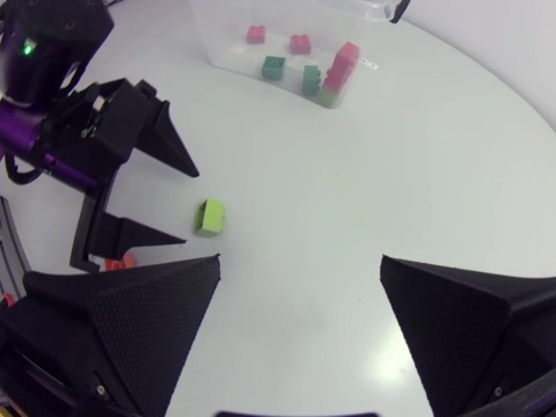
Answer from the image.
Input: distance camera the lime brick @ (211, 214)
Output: 25.6 centimetres
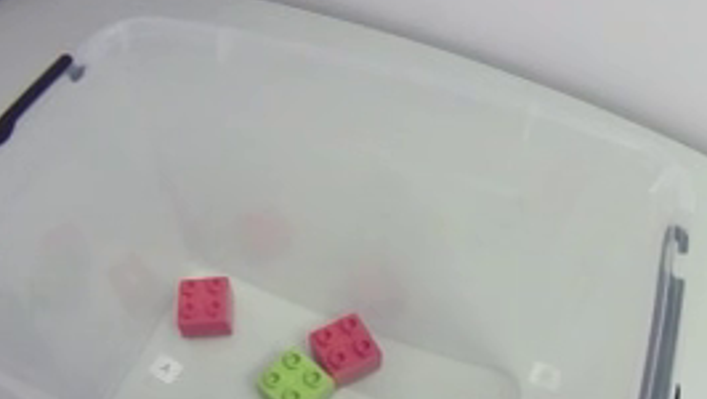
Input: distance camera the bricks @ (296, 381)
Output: 32.3 centimetres
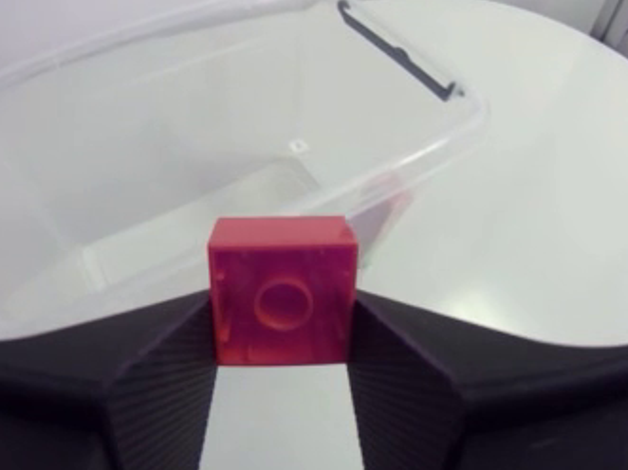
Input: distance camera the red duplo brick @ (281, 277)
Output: 9.4 centimetres
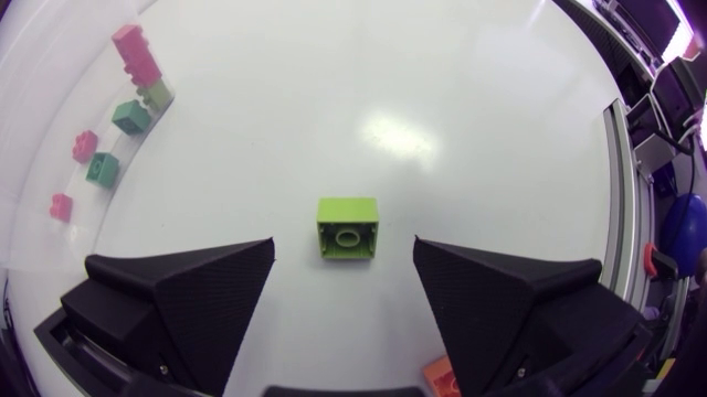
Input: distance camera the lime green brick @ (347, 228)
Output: 13.1 centimetres
